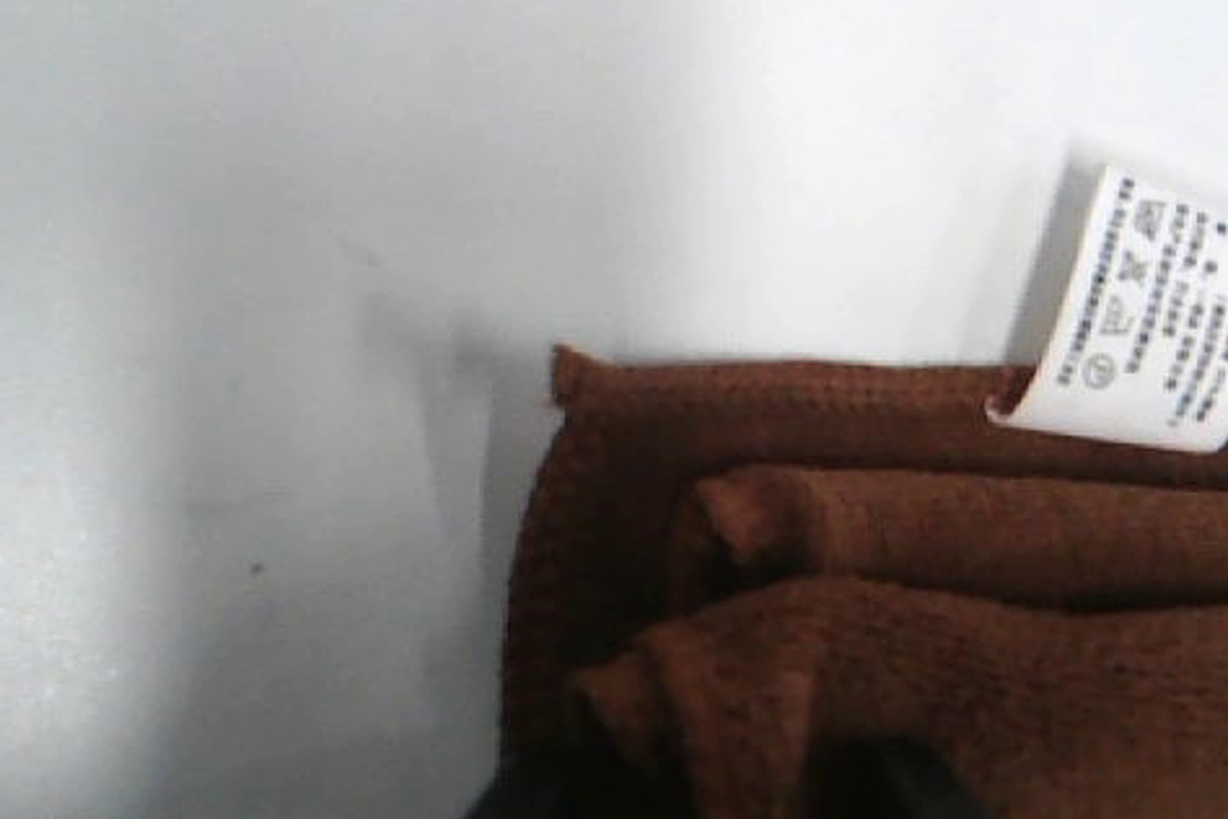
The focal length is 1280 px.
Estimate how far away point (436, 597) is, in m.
0.122
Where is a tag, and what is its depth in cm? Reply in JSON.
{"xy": [1148, 307], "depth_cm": 13.5}
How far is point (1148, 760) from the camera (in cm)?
12.4
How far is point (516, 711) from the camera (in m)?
0.122
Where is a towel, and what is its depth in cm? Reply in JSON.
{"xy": [1185, 716], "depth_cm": 12.6}
